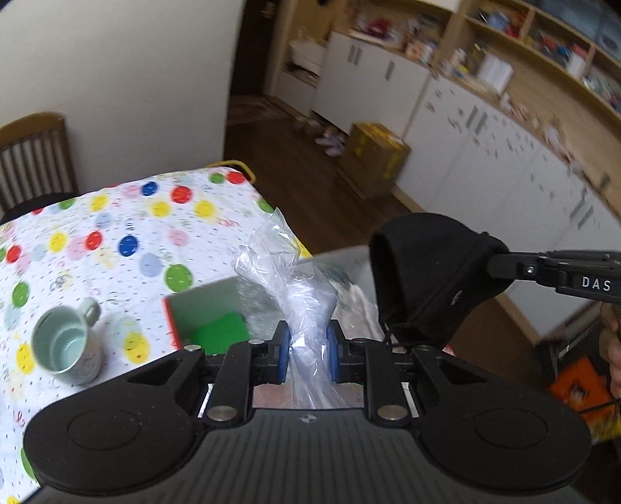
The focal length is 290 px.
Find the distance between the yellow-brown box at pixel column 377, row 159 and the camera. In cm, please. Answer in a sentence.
The depth of the yellow-brown box at pixel column 377, row 159 is 173.0 centimeters.
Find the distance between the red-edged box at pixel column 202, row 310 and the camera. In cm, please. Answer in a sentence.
The depth of the red-edged box at pixel column 202, row 310 is 31.6 centimeters.
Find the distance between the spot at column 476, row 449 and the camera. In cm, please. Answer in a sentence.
The depth of the spot at column 476, row 449 is 4.1 centimeters.
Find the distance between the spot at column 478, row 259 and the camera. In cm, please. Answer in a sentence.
The depth of the spot at column 478, row 259 is 17.1 centimeters.
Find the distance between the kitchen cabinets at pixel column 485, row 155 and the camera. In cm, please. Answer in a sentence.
The depth of the kitchen cabinets at pixel column 485, row 155 is 141.3 centimeters.
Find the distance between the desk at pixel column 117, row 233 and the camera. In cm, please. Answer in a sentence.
The depth of the desk at pixel column 117, row 233 is 42.6 centimeters.
